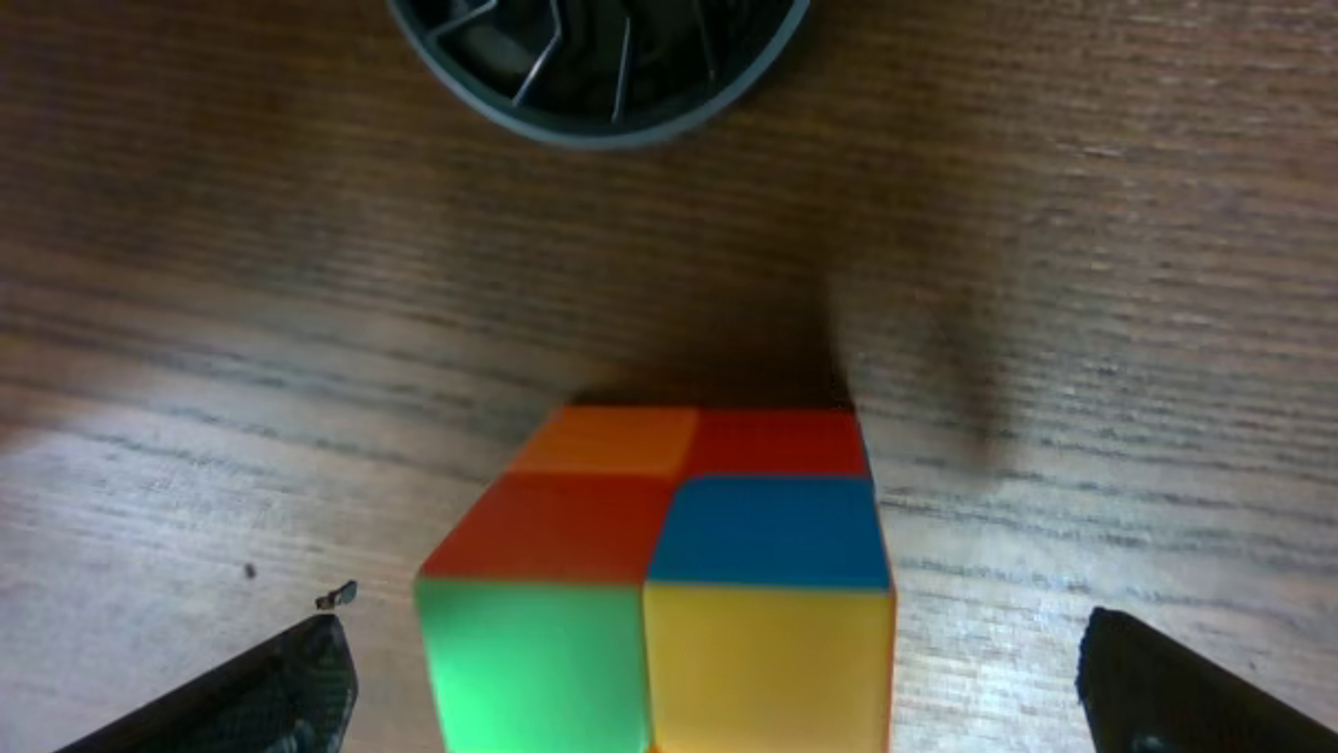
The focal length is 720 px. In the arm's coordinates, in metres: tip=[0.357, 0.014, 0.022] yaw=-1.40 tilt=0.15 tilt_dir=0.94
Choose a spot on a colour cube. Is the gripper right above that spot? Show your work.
Colour cube: pixel (656, 593)
Spot straight below the gripper: (696, 656)
Offset right in the picture ≈ -0.001 m
Offset up in the picture ≈ 0.022 m
Picture right, in the arm's axes = (cos(yaw), sin(yaw)) = (cos(-1.40), sin(-1.40)) = (0.170, -0.985)
Picture up, in the arm's axes = (-sin(yaw), cos(yaw)) = (0.985, 0.170)
Move = offset right × picture right + offset up × picture up = -0.001 × (0.170, -0.985) + 0.022 × (0.985, 0.170) = (0.021, 0.005) m
Goal = tip + move = (0.357, 0.014) + (0.021, 0.005) = (0.378, 0.019) m
Distance to move = √(0.021² + 0.005²) = 0.022 m
Lined up (within 0.02 m)? 0.022 ≥ 0.02, so no
